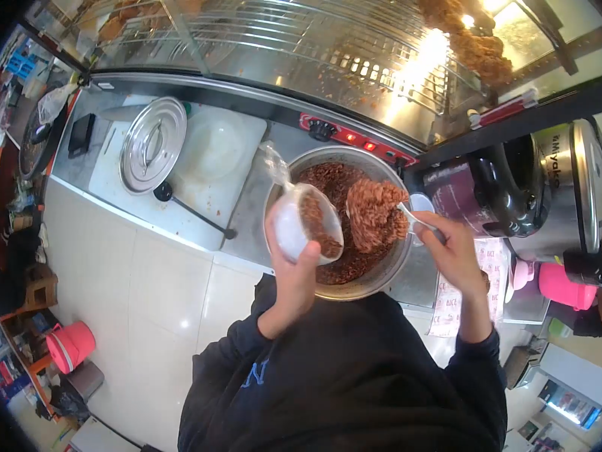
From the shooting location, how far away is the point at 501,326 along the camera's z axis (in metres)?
0.443

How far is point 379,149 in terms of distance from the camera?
1.356 feet

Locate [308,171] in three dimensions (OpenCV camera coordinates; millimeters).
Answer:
(12, -94, 393)

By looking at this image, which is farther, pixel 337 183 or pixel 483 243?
pixel 483 243

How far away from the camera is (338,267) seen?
16.82 inches

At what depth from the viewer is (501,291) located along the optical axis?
0.474m

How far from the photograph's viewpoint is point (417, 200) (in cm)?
43.9

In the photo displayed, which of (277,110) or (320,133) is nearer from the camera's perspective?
(320,133)

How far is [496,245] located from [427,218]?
454 mm

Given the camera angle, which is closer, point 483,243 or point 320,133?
point 320,133

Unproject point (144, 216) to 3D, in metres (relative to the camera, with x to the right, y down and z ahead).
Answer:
(-0.348, -0.020, 0.430)

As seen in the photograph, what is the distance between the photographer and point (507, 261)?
486 mm

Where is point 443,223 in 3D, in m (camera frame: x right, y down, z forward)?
(0.168, -0.003, 0.238)

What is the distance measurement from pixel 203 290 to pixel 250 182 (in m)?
1.064

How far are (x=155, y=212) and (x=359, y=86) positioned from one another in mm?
473

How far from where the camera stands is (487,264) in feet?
1.563

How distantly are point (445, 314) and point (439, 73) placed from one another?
1.845 ft

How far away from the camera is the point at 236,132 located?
1.426ft

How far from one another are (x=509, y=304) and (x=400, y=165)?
1.921ft

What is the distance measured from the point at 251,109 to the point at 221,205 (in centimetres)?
20.8

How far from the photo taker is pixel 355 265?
0.424 meters
